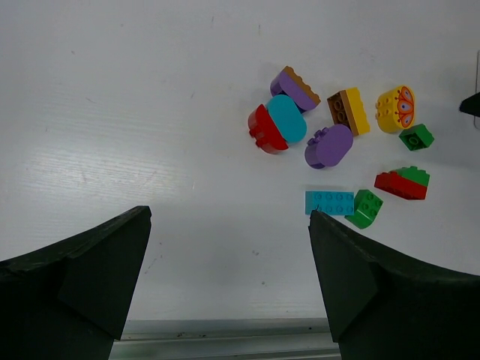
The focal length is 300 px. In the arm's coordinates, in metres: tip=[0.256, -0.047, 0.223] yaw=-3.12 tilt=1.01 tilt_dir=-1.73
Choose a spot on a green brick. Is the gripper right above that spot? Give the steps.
Green brick: pixel (367, 204)
Spot straight below the gripper: (185, 213)
Error right in the image ≈ 0.241 m
Error up in the image ≈ 0.016 m
Image right, in the arm's axes = (cos(yaw), sin(yaw)) = (cos(-3.12), sin(-3.12)) = (-1.000, -0.022)
Image up, in the arm's axes = (-sin(yaw), cos(yaw)) = (0.022, -1.000)
Move = error right · image right + error up · image up = 0.241 · (-1.000, -0.022) + 0.016 · (0.022, -1.000) = (-0.241, -0.021) m
Target = tip + move = (0.256, -0.047) + (-0.241, -0.021) = (0.015, -0.068) m
Distance to move = √((-0.241)² + (-0.021)²) = 0.242 m
Lined up (within 0.02 m)? 0.242 ≥ 0.02, so no
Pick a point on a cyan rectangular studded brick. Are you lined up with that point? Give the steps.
Cyan rectangular studded brick: pixel (334, 202)
Spot straight below the gripper: (185, 213)
Error right in the image ≈ 0.190 m
Error up in the image ≈ 0.017 m
Image right, in the arm's axes = (cos(yaw), sin(yaw)) = (cos(-3.12), sin(-3.12)) = (-1.000, -0.022)
Image up, in the arm's axes = (-sin(yaw), cos(yaw)) = (0.022, -1.000)
Move = error right · image right + error up · image up = 0.190 · (-1.000, -0.022) + 0.017 · (0.022, -1.000) = (-0.190, -0.021) m
Target = tip + move = (0.256, -0.047) + (-0.190, -0.021) = (0.066, -0.068) m
Distance to move = √((-0.190)² + (-0.021)²) = 0.191 m
Lined up (within 0.02 m)? 0.191 ≥ 0.02, so no
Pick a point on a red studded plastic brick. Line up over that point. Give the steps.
Red studded plastic brick: pixel (391, 181)
Spot straight below the gripper: (185, 213)
Error right in the image ≈ 0.273 m
Error up in the image ≈ 0.046 m
Image right, in the arm's axes = (cos(yaw), sin(yaw)) = (cos(-3.12), sin(-3.12)) = (-1.000, -0.022)
Image up, in the arm's axes = (-sin(yaw), cos(yaw)) = (0.022, -1.000)
Move = error right · image right + error up · image up = 0.273 · (-1.000, -0.022) + 0.046 · (0.022, -1.000) = (-0.272, -0.052) m
Target = tip + move = (0.256, -0.047) + (-0.272, -0.052) = (-0.016, -0.099) m
Distance to move = √((-0.272)² + (-0.052)²) = 0.277 m
Lined up before the move (within 0.02 m)? 0.277 ≥ 0.02, so no
